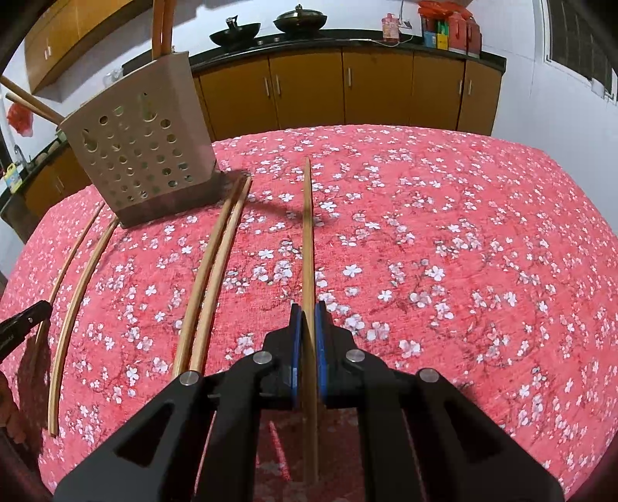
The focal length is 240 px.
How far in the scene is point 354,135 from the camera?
0.284 meters

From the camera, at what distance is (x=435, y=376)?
2.52 inches

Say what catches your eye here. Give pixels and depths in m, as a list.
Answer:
- beige perforated utensil holder [142, 154]: 0.158 m

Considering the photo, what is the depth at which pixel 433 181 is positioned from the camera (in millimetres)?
209

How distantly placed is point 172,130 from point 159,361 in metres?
0.171

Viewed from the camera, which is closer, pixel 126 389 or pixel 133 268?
pixel 126 389

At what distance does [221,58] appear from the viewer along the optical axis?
0.872 meters

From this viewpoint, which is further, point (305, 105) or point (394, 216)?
point (305, 105)

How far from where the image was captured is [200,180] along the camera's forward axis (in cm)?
19.6

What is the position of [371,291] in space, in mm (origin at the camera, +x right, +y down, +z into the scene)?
(38, 24, 138)

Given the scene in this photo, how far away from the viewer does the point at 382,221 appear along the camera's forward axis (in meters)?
0.177

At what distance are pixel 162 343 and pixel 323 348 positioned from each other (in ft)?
0.361

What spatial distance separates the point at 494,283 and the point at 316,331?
13.0 cm

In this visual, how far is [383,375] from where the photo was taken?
68 millimetres

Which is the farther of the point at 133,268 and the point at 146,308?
the point at 133,268

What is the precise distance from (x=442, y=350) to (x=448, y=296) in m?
0.036

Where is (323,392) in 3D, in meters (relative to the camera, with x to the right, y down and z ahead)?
(0.005, 0.045, 0.067)

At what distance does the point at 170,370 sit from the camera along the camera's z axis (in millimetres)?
112
